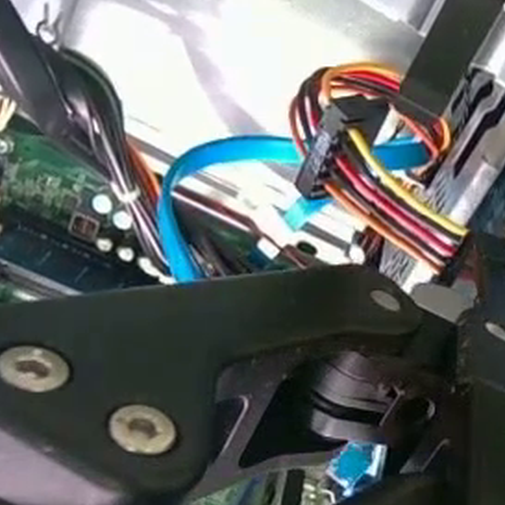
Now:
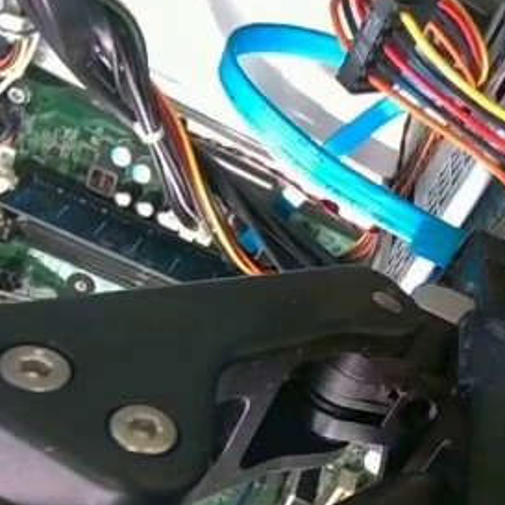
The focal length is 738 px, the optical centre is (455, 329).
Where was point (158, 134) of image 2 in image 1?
[134, 193]
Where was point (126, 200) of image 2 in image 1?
[108, 246]
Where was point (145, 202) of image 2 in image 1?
[126, 247]
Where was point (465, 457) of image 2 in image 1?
on the gripper
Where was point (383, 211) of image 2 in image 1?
hidden
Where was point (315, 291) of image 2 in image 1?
on the gripper
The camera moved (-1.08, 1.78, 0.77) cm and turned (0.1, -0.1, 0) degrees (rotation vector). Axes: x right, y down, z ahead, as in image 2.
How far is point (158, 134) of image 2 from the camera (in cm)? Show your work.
In image 1: (134, 193)
Lens distortion: small
Without the rotation = (134, 193) rotated by (-0.1, 0.1, 0) degrees = (136, 194)
Shift in y = 194 − 134 = 60 px
Pixels from centre = 194 − 329 = -135 px
Depth = (focal length × move down − pixels from centre × move ahead) ÷ shift = (738 × 1.78 − (-135) × 0.77) ÷ 60 = (1313.64 − (-103.95)) ÷ 60 = 1417.59 ÷ 60 = 23.6 cm
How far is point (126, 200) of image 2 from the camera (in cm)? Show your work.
In image 1: (108, 246)
Lens distortion: small
Without the rotation = (108, 246) rotated by (-0.1, 0.1, 0) degrees = (110, 247)
Shift in y = 247 − 200 = 47 px
Pixels from centre = 247 − 329 = -82 px
Depth = (focal length × move down − pixels from centre × move ahead) ÷ shift = (738 × 1.78 − (-82) × 0.77) ÷ 47 = (1313.64 − (-63.14)) ÷ 47 = 1376.78 ÷ 47 = 29.3 cm
